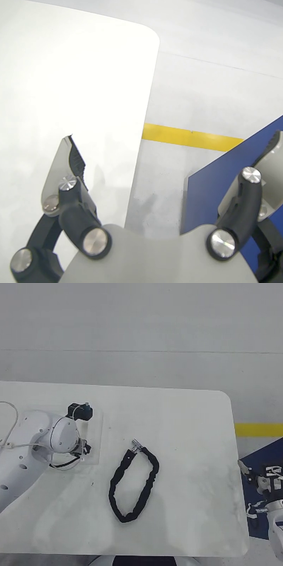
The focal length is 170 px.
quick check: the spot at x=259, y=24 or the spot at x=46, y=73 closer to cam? spot at x=46, y=73
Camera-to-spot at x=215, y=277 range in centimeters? 5.2
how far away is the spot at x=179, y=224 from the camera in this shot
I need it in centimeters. 79.1
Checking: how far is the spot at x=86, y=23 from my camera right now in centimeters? 32.3
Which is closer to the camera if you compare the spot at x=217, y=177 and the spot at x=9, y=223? spot at x=9, y=223
